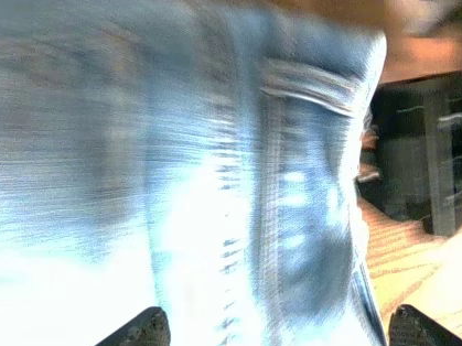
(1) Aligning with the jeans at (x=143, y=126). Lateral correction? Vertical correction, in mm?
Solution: Jog 80 mm left and 17 mm up.
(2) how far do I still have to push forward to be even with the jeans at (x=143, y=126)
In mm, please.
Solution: 138 mm along the approach axis.
